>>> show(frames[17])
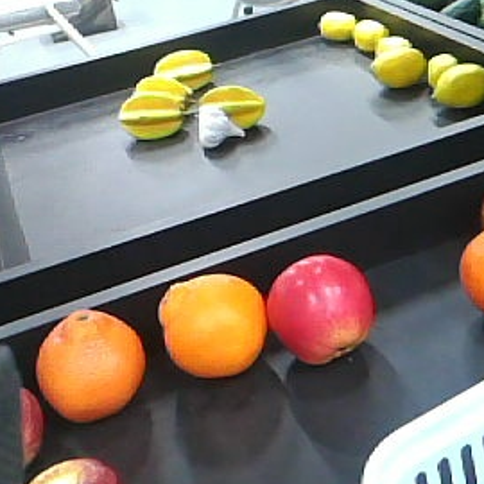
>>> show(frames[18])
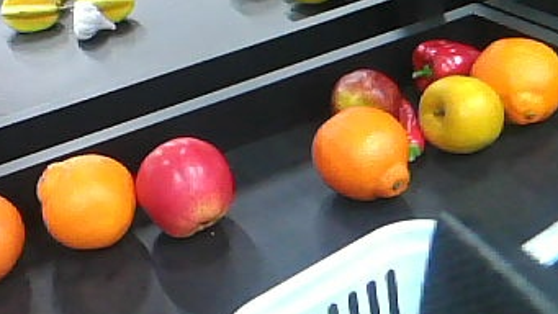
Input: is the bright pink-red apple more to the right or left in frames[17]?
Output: right
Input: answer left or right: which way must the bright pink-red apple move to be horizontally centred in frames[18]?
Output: right
